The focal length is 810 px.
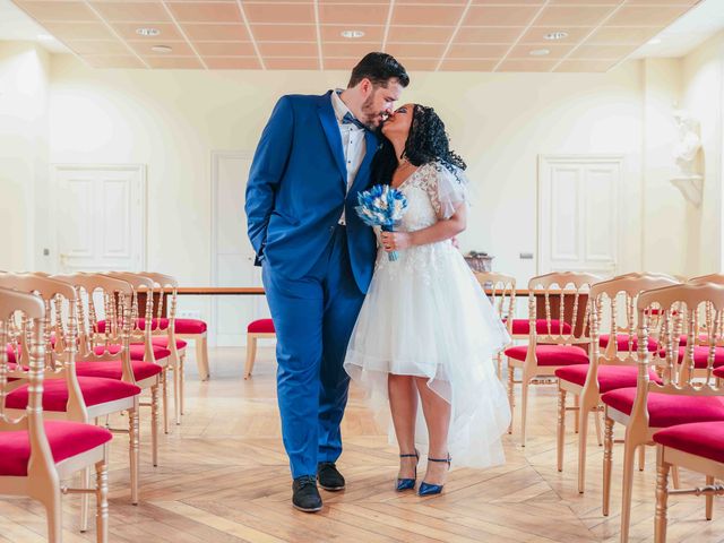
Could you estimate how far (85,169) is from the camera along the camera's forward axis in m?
10.1

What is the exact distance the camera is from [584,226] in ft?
33.5

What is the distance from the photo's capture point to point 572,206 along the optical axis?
10.2 metres

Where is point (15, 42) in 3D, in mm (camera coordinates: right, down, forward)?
(-4026, -2660, 9406)

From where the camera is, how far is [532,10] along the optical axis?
7.47 m

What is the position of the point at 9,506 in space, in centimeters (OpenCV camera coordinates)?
(-138, 92, 316)

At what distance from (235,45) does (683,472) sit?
665 centimetres

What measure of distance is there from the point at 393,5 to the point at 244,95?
10.7ft

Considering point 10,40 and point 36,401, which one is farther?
point 10,40

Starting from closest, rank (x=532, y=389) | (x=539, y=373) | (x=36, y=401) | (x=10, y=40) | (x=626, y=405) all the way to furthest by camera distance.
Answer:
1. (x=36, y=401)
2. (x=626, y=405)
3. (x=539, y=373)
4. (x=532, y=389)
5. (x=10, y=40)

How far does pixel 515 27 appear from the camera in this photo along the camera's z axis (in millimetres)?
8008

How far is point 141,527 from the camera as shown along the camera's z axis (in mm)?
2900

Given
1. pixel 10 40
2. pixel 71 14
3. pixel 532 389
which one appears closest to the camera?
pixel 532 389

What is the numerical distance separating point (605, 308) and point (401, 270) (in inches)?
274

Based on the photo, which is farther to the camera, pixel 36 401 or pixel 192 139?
pixel 192 139

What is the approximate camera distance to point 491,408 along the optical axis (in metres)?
3.46

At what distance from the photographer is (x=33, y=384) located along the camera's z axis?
1.97 m

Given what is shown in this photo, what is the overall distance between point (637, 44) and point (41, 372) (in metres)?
8.08

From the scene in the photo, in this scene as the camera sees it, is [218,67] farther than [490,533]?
Yes

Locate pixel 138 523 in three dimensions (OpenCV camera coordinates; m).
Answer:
(-0.81, 0.92, 2.95)

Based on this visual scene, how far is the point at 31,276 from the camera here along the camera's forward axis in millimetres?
2795

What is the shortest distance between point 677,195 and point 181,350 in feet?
23.2

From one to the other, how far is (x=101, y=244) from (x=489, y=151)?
501 cm
